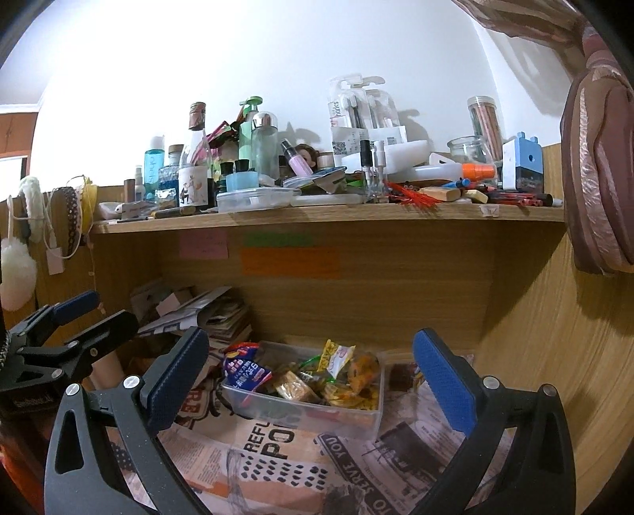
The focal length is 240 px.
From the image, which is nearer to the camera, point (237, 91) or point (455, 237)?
point (455, 237)

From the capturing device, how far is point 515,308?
289 millimetres

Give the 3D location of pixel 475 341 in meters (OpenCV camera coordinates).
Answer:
(0.358, 0.172, 0.423)

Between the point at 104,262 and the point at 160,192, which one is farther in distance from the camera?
the point at 104,262

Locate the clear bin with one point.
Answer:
(317, 411)

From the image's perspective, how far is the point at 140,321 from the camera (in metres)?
0.480

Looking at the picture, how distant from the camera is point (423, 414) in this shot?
1.081 ft

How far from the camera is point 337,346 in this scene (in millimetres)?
433

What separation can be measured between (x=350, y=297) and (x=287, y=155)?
0.287 m

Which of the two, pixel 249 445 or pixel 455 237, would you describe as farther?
pixel 455 237

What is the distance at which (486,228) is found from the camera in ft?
1.214

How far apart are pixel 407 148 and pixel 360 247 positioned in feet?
0.704

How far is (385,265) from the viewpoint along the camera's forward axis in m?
0.441

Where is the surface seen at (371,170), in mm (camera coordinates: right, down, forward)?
(58, -88, 220)

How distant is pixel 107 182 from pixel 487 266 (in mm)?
1069

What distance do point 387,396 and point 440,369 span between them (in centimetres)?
39.7

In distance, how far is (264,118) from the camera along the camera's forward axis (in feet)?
1.052

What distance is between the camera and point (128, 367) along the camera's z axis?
1.316 ft
